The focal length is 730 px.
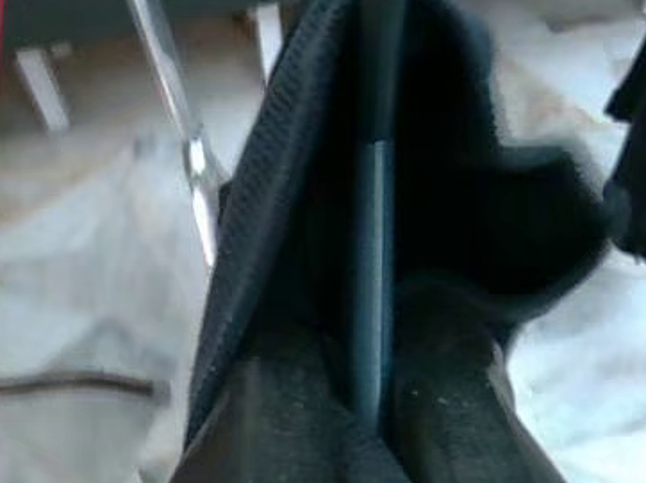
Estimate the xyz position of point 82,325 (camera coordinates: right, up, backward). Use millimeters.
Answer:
(-334, -117, -992)

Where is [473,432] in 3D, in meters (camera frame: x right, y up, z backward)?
(0.013, -0.017, -0.063)

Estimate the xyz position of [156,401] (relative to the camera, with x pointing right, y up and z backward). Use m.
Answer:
(-0.210, -0.203, -0.896)

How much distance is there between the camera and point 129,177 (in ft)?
3.901

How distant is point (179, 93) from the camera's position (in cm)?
66.1

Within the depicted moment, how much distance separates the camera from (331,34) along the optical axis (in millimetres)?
81

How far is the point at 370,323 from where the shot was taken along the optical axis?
0.077 m

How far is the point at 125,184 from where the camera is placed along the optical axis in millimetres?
1178

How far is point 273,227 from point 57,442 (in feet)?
2.903

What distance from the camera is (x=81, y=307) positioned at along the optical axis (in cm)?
101.5

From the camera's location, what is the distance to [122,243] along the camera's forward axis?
3.585ft

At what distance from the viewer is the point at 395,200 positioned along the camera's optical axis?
95 mm

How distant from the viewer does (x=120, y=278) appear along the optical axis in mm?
1043
